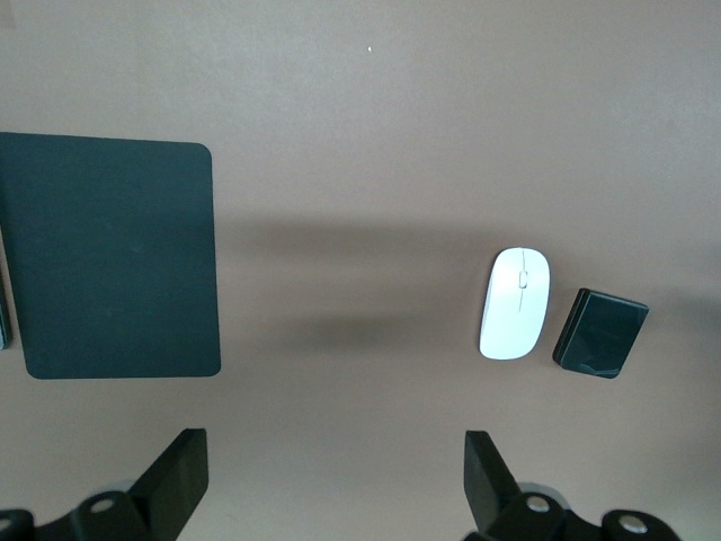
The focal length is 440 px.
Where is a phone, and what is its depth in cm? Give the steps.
Position in the image: (602, 333)
Endpoints: (583, 373), (615, 296)
Size in pixels = sqrt((615 - 583)^2 + (373 - 296)^2) = 83 px
Actual size ≈ 8.5 cm
Depth = focal length * actual size / size in pixels = 440 * 8.5 / 83 = 45.1 cm
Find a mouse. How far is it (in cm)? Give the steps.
Position in the image: (517, 303)
Endpoints: (505, 360), (526, 248)
Size in pixels = sqrt((526 - 505)^2 + (360 - 248)^2) = 114 px
Actual size ≈ 11.2 cm
Depth = focal length * actual size / size in pixels = 440 * 11.2 / 114 = 43.2 cm
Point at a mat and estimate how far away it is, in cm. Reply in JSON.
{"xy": [112, 253], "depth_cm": 35.8}
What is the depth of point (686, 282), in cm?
44.5
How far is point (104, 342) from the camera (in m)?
0.379
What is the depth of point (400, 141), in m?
0.365
